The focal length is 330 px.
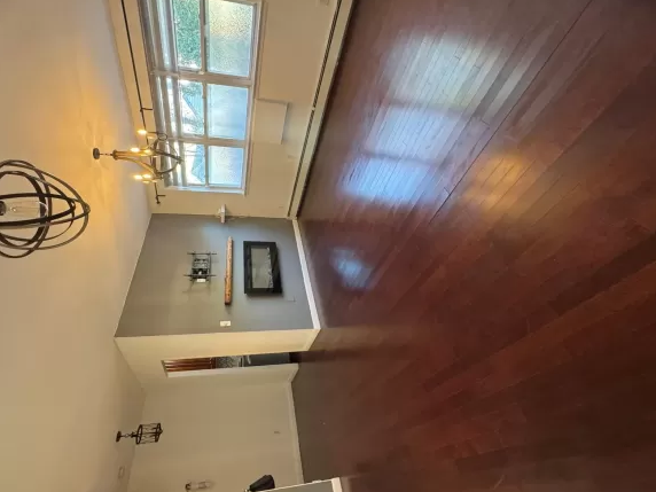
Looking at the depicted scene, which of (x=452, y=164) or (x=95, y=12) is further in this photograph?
(x=95, y=12)

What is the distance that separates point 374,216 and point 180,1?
2.71 m

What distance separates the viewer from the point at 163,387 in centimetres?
450

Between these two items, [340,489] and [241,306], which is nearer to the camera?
[340,489]

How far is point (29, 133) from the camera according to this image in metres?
1.62

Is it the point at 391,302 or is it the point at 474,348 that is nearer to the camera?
the point at 474,348

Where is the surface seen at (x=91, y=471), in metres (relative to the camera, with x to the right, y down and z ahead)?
(-1.90, 1.80, 2.57)

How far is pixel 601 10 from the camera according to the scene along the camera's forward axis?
3.74ft

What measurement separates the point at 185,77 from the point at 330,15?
5.48 ft

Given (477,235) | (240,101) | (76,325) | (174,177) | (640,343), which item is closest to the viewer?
(640,343)

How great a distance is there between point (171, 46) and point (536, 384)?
4.08m

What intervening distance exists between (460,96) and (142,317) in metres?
3.52

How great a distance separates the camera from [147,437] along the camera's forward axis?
3971 mm

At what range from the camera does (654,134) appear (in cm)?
101

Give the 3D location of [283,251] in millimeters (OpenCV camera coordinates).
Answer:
(-672, 83, 4894)

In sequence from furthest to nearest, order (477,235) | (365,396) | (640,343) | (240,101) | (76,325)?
(240,101) → (365,396) → (76,325) → (477,235) → (640,343)

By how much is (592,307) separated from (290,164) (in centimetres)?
402

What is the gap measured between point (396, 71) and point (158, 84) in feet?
8.61

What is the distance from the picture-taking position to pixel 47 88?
1.77 m

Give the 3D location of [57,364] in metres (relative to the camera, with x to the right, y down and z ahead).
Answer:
(-1.68, 0.73, 1.98)

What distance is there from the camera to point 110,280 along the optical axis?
9.84 feet

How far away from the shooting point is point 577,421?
1.19 m

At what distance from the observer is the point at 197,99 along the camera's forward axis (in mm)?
3735
